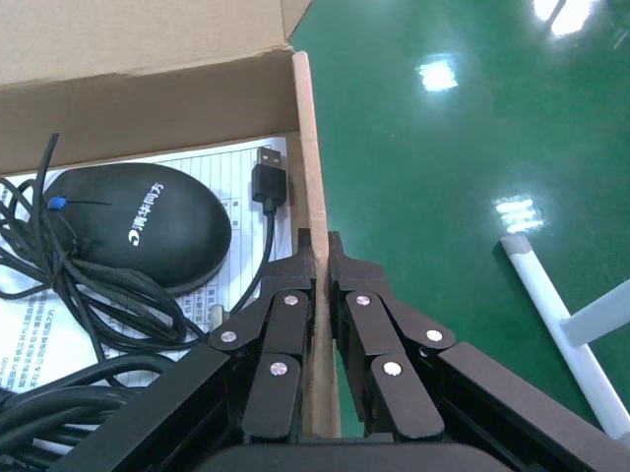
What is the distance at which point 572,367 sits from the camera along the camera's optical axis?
0.815 m

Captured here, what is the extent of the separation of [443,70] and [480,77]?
0.330ft

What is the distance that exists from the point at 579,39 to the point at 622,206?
56.6cm

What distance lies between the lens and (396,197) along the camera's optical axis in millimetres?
969

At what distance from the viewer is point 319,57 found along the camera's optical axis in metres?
1.158

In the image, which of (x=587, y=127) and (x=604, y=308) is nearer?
(x=604, y=308)

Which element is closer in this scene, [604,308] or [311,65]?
[604,308]

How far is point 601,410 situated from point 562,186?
1.623 ft

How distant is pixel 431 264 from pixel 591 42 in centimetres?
89.7

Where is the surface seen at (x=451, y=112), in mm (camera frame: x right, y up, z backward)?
(342, 311, -1099)

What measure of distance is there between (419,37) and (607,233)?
2.306 feet

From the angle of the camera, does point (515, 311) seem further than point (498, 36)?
No

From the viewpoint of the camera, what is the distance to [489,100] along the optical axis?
1127 mm

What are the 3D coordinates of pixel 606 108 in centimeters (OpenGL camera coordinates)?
(75.5, 33.0, -114.2)

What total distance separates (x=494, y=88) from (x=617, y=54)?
0.411 meters

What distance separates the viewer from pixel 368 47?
3.903ft

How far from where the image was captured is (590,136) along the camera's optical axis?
43.02 inches

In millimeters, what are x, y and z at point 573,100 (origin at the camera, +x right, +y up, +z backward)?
(673, 353, -1147)

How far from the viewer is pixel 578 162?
3.453 feet

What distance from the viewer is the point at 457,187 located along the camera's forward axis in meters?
0.994

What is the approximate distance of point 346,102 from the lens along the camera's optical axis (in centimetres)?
109.0
